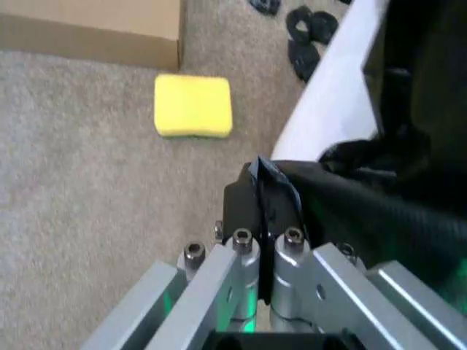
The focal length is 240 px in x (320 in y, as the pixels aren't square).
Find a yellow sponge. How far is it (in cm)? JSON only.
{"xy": [193, 105], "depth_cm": 34.9}
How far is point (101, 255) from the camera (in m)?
0.299
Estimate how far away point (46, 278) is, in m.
0.279
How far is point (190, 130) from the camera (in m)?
0.345
